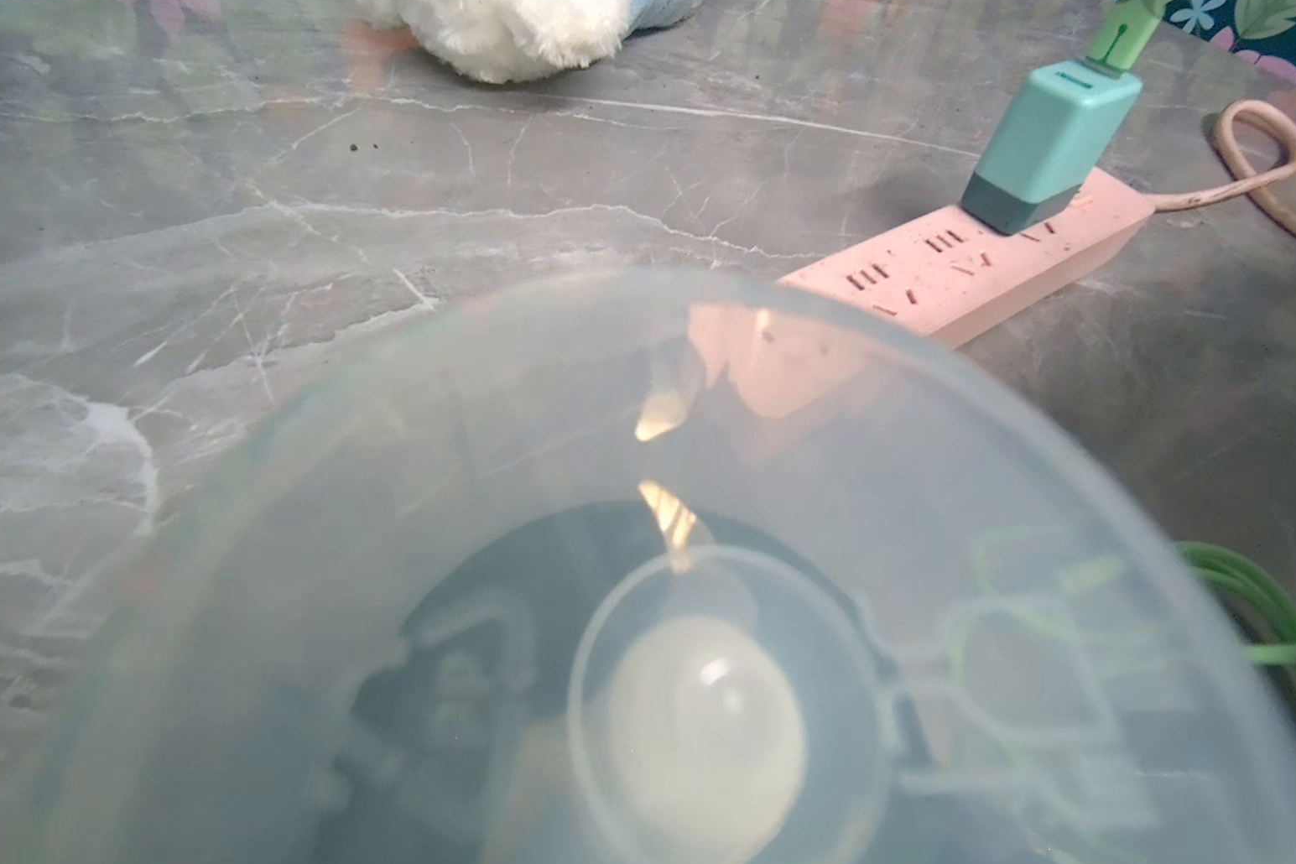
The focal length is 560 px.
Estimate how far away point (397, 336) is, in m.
0.199
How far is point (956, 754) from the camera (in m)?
0.142
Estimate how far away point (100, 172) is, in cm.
23.3
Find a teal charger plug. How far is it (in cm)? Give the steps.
Location: (1071, 106)
Edge pixels: (1004, 115), (1090, 169)
Apparent span = √((1090 − 1004)² + (169 − 115)²) = 102 px
Real span ≈ 3.7 cm
Depth = focal length × real span ÷ apparent span = 560 × 3.7 ÷ 102 = 20.3 cm
